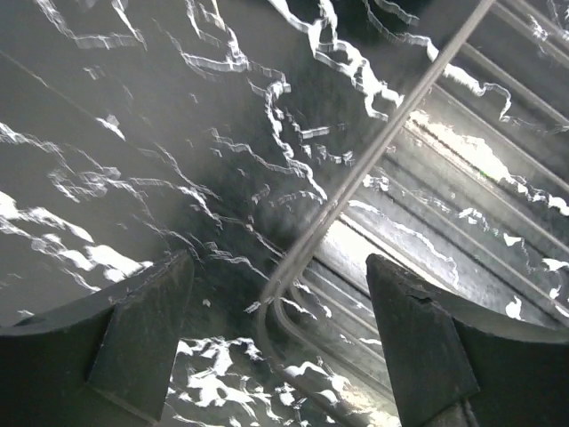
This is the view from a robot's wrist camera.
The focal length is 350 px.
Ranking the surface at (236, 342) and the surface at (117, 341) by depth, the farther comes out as the surface at (236, 342).
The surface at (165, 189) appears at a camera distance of twenty-two centimetres.
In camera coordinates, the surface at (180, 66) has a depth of twenty-two centimetres.
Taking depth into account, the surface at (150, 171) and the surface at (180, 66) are seven centimetres apart.
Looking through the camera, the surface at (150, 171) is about twenty-two centimetres away.
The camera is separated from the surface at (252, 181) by twenty-two centimetres.
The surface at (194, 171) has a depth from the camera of twenty-two centimetres.
